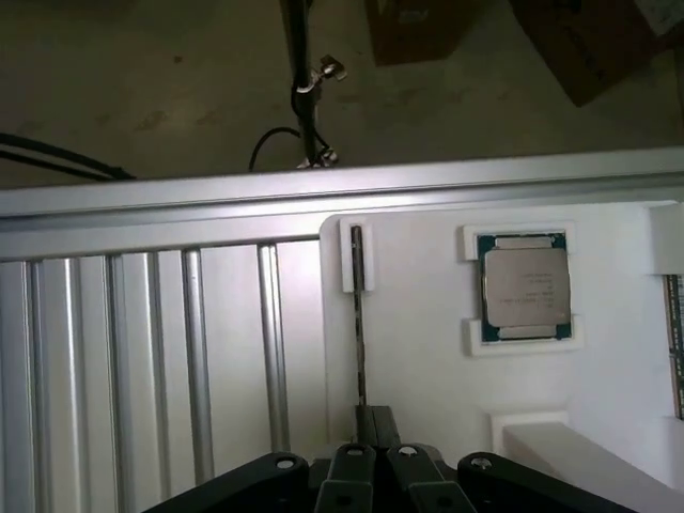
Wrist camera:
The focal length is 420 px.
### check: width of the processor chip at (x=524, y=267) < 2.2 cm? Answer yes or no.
no

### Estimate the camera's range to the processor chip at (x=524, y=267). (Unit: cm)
Estimated at 20.3 cm.

